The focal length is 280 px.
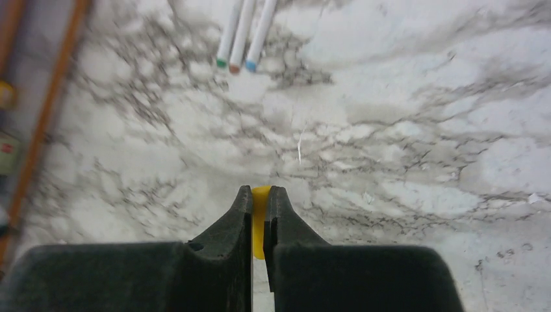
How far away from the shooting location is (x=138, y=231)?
0.351m

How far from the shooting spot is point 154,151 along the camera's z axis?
0.355 m

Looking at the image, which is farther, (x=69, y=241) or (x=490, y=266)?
(x=69, y=241)

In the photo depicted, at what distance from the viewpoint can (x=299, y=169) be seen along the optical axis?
11.19 inches

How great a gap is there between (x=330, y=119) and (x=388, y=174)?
7.6 centimetres

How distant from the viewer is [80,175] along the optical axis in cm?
40.0

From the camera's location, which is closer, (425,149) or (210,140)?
(425,149)

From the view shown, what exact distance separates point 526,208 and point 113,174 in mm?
445

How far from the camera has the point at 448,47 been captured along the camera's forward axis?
0.248m

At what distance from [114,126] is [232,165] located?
199 mm

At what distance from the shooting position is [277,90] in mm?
303

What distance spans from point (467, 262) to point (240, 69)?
0.941ft

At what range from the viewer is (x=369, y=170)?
260 mm

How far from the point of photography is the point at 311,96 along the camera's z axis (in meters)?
0.289

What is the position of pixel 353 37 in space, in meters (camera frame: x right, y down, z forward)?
(0.075, -0.120, 0.280)

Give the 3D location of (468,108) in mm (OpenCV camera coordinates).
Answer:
(162, -42, 237)

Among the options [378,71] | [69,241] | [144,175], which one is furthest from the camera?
[69,241]

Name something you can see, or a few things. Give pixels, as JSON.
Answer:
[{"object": "yellow-orange cap", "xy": [260, 220]}]
